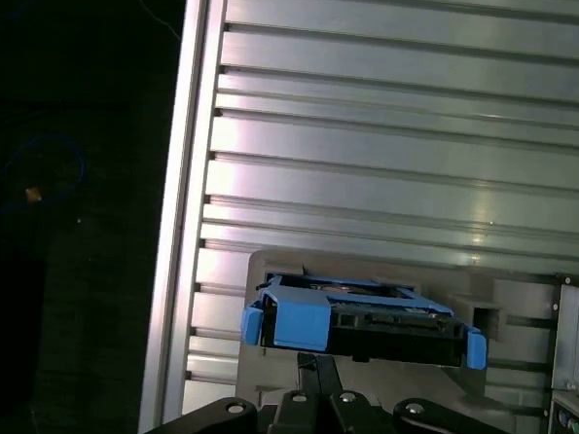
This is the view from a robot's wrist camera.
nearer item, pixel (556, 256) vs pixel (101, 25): pixel (556, 256)
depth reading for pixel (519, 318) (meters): 0.343
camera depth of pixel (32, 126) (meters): 1.154
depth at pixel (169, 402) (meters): 0.343
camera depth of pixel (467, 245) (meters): 0.344
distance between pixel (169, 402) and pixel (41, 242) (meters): 1.018
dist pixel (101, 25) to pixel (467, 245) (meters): 1.252
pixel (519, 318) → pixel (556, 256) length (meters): 0.066
